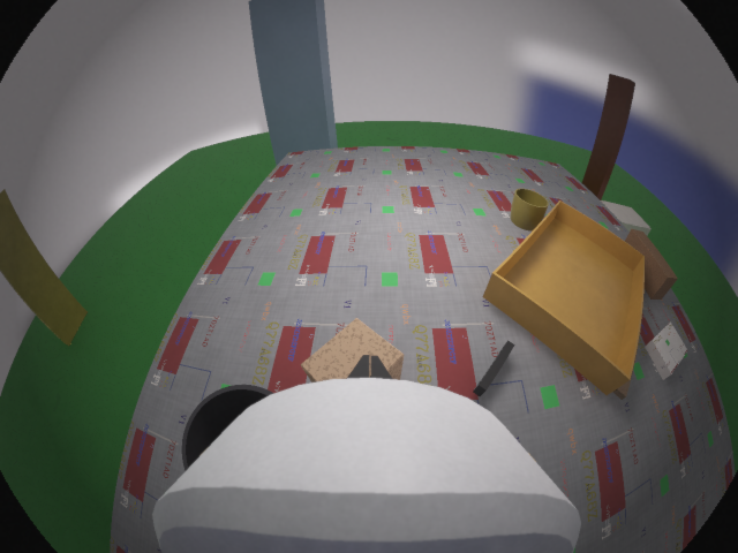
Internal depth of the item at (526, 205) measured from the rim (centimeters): 6.5
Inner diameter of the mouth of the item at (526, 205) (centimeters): 7.7
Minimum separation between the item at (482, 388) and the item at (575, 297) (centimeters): 5.6
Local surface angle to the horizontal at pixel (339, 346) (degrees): 0
